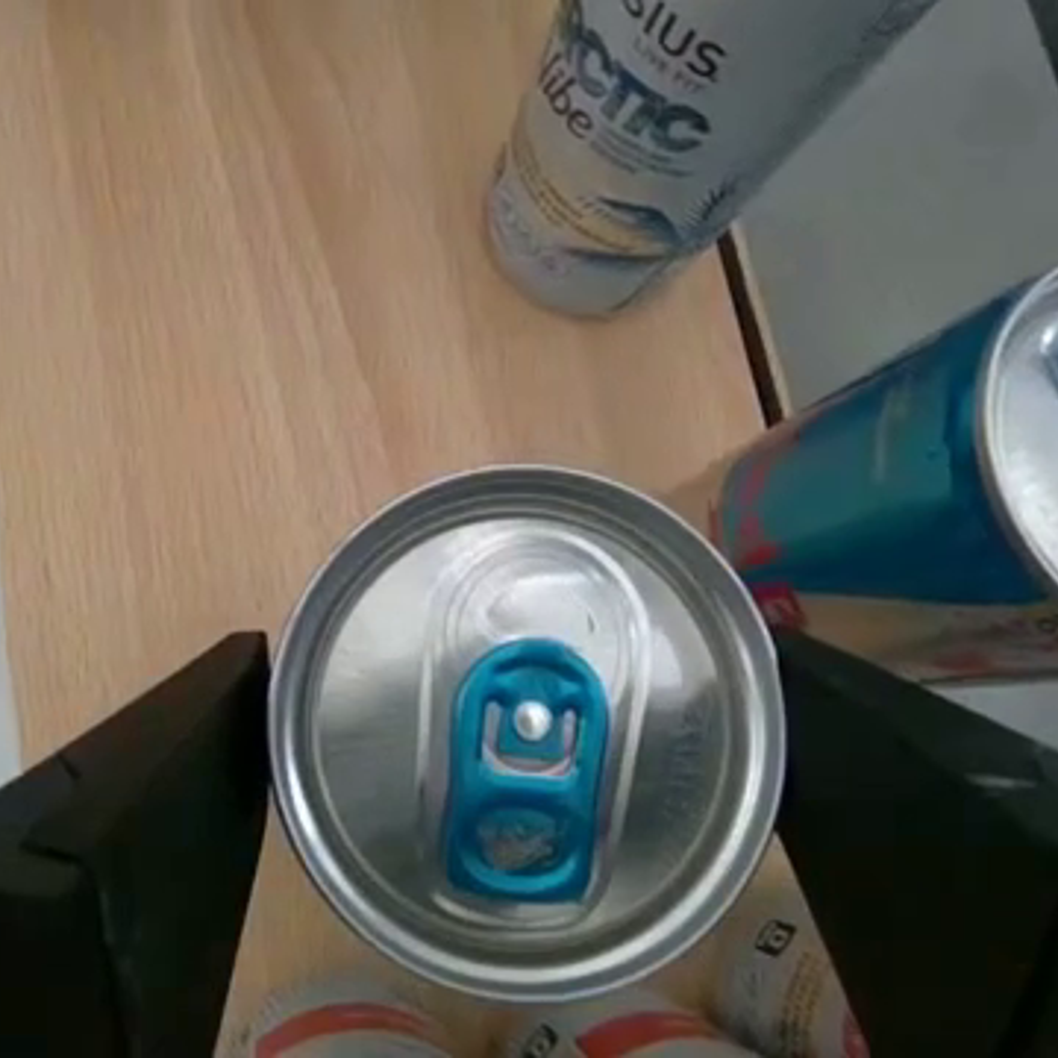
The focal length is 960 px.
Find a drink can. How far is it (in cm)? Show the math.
Location: (524, 715)
Endpoints: (527, 468), (527, 1000)
Size in pixels = 1000 - 468 = 532 px
Physical size ~ 5.2 cm
Distance from the camera = focal length * physical size / size in pixels = 960 * 5.2 / 532 = 9.4 cm
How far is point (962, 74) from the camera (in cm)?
137.8
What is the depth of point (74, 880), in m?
0.056
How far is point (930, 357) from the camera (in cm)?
12.4
